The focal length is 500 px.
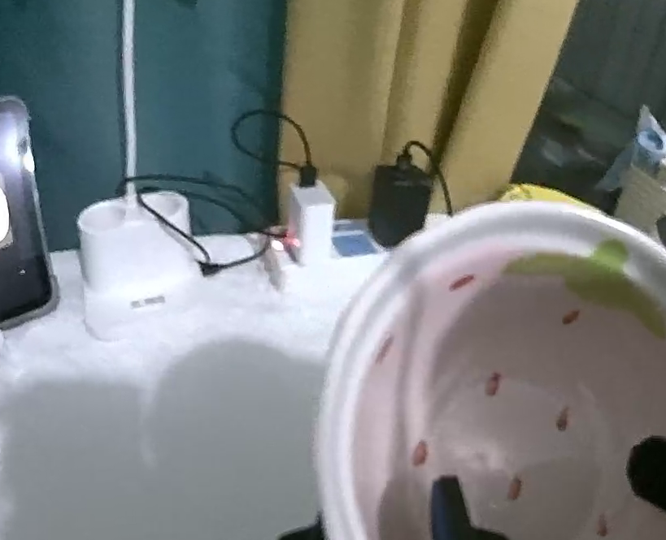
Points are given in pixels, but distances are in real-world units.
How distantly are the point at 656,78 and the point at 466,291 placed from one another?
1001 millimetres

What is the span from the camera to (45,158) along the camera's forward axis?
1.161ft

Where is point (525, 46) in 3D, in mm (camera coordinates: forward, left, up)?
(374, -156, 200)

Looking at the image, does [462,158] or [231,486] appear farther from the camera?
[462,158]

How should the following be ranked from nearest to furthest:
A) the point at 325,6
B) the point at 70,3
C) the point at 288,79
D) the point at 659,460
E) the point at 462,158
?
the point at 659,460 → the point at 70,3 → the point at 325,6 → the point at 288,79 → the point at 462,158

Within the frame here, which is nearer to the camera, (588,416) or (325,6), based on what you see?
(588,416)

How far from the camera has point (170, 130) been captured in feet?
1.321

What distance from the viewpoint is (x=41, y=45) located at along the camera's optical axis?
30.1 centimetres

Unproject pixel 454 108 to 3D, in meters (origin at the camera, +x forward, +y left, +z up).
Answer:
(0.443, -0.110, 0.156)

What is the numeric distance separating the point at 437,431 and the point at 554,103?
2.468ft

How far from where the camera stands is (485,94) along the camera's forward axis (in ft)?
1.308

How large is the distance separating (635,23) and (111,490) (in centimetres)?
100.1

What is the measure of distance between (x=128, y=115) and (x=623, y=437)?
35.6cm

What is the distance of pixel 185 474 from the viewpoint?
0.836 feet

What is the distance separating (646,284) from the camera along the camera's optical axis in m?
0.119

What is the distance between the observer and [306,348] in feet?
1.155

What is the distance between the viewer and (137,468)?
0.254m

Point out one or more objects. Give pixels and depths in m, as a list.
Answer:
- pink strawberry-pattern bowl [548, 413]: 0.137 m
